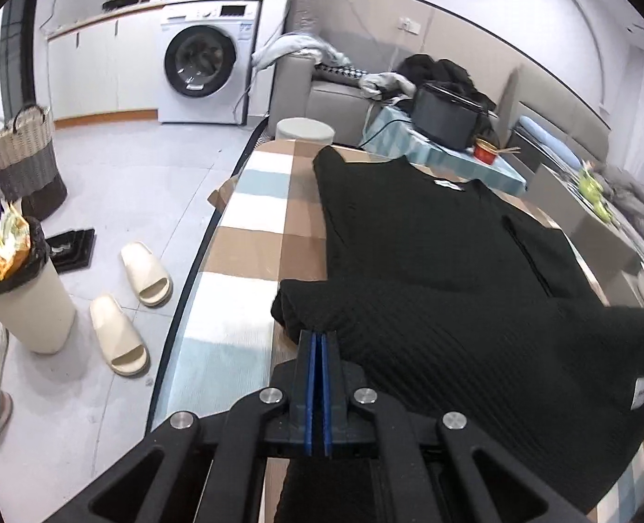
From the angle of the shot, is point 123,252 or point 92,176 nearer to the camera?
point 123,252

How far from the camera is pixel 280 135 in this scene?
136.4 centimetres

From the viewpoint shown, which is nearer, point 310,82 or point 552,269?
point 552,269

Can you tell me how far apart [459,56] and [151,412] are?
10.191ft

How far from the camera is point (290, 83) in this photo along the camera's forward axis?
4.671 feet

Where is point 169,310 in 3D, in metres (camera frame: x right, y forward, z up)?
(-0.466, 0.777, -0.147)

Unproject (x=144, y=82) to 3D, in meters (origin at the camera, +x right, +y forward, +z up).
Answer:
(-1.372, 1.590, 1.406)

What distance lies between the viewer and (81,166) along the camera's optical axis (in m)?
1.258

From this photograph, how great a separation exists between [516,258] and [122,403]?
91.0 cm

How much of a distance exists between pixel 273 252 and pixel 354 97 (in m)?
1.543

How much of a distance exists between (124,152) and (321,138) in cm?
125.8

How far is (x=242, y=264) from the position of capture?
0.916ft

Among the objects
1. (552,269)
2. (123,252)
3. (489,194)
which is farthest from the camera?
(123,252)

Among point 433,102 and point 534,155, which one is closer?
point 433,102

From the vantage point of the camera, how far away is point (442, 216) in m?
0.397

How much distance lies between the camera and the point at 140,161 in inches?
53.35

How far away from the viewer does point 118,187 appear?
1.163 meters

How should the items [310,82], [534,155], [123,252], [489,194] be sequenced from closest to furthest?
[489,194], [123,252], [310,82], [534,155]

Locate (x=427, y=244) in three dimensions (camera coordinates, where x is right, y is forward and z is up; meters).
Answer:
(0.131, 0.340, 0.021)

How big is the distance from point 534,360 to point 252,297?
265 mm

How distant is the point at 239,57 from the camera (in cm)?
147.1

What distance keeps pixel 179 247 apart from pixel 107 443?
72.2 centimetres

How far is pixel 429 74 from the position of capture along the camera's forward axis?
1754 millimetres
